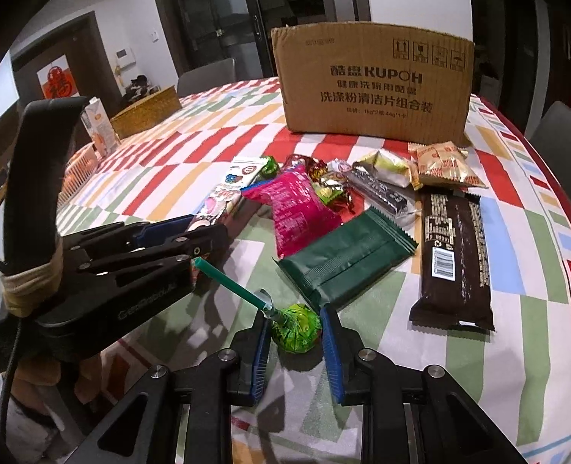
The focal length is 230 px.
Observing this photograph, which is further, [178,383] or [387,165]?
[387,165]

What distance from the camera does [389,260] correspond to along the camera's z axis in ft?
0.473

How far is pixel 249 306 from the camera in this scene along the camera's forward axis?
0.486ft

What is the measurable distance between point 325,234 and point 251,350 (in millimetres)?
107

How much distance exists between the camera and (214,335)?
0.452 feet

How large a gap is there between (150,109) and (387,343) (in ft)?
2.532

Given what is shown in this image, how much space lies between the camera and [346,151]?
25.4 centimetres

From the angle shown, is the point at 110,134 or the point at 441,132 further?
the point at 110,134

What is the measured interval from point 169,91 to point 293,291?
0.770 metres

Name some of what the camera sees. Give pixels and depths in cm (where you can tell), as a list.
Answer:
- brown bar (453, 252): 12.8 cm
- green-wrapped lollipop (296, 329): 10.0 cm
- dark green packet (345, 260): 14.9 cm
- tall cardboard box (372, 85): 21.4 cm
- wicker basket (148, 110): 54.7 cm
- carton (99, 126)

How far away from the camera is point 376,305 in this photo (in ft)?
0.434

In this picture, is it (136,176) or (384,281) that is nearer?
(384,281)

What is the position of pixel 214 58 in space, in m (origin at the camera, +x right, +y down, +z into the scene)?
(-0.594, -1.435, 1.468)

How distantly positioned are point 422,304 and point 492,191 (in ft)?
0.584

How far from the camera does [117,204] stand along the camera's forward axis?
29.4cm

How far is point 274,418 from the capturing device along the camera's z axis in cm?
9.5

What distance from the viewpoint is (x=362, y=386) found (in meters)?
0.060

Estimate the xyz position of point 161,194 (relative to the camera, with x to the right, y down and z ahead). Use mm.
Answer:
(-163, -51, 275)
